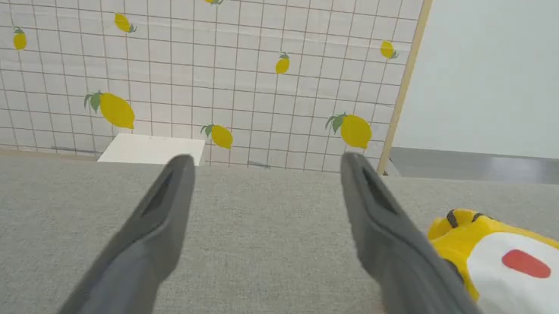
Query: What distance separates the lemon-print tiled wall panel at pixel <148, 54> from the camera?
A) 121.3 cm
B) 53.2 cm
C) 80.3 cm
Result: C)
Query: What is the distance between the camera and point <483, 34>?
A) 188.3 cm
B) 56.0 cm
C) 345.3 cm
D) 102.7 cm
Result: D)
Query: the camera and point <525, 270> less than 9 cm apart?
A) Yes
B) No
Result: B)
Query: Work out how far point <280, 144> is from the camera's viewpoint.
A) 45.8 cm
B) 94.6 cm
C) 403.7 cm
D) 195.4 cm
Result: B)
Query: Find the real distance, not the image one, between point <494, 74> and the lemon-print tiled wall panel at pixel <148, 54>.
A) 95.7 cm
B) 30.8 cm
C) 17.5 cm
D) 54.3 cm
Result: A)
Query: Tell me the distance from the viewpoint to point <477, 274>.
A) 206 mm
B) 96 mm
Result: A)
